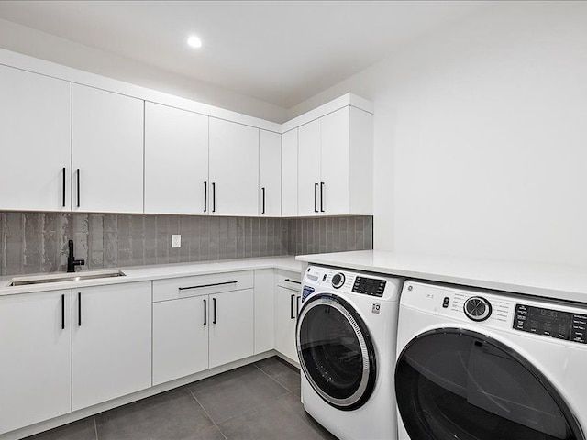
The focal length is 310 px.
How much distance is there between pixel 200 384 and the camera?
2355 mm

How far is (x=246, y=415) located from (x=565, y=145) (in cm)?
244

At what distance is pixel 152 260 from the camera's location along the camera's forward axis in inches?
107

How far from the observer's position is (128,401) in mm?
2098

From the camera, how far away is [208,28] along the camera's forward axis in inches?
84.5

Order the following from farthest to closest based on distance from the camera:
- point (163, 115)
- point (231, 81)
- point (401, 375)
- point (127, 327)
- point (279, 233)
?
point (279, 233), point (231, 81), point (163, 115), point (127, 327), point (401, 375)

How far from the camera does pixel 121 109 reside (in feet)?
7.45

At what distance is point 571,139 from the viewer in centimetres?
160

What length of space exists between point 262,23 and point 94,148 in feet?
4.80

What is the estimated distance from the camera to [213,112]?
108 inches

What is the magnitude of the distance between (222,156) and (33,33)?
5.09 feet

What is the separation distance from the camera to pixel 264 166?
3.08 metres

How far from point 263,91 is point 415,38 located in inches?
59.6

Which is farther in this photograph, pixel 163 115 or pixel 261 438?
pixel 163 115

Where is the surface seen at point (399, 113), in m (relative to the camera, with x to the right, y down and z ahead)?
(0.85, -0.86, 2.45)

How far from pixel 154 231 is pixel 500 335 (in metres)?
2.60

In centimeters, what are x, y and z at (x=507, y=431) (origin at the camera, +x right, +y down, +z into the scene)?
(72, 72, 103)

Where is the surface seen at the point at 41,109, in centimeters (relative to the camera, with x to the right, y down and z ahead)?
(-162, -71, 197)

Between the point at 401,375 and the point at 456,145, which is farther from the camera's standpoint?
the point at 456,145

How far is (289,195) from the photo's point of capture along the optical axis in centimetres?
309

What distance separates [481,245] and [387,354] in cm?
103

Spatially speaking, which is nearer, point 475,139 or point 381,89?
point 475,139

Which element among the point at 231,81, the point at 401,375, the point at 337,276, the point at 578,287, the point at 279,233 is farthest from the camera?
the point at 279,233
